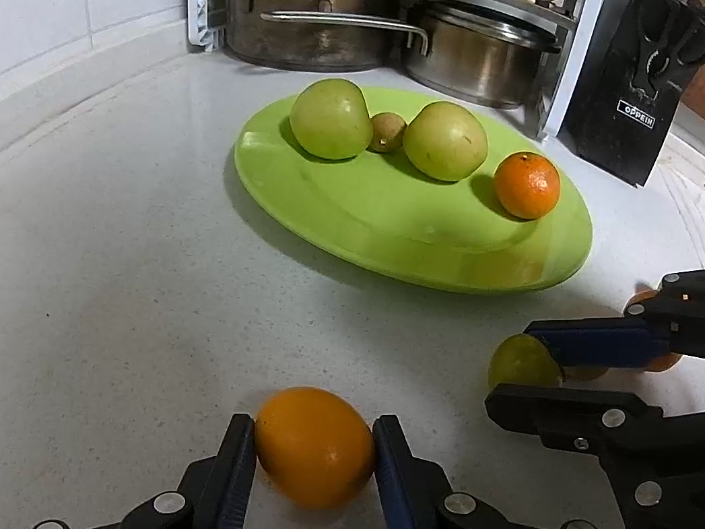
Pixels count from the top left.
Toward the small brown fruit seen at (388, 131), the green plate seen at (386, 241) must move in the image in this vertical direction: up.
Horizontal move in the image needed to bring the orange seen at (316, 447) to the black knife block seen at (639, 113): right.
the mandarin is the destination; in depth from the camera, the orange seen at (316, 447) goes farther
For the black knife block seen at (639, 113) to get to the green plate seen at (386, 241), it must be dragged across the image to the left.
If the mandarin were picked up and set down at the small brown fruit seen at (388, 131), it would have traveled across the image to the left.
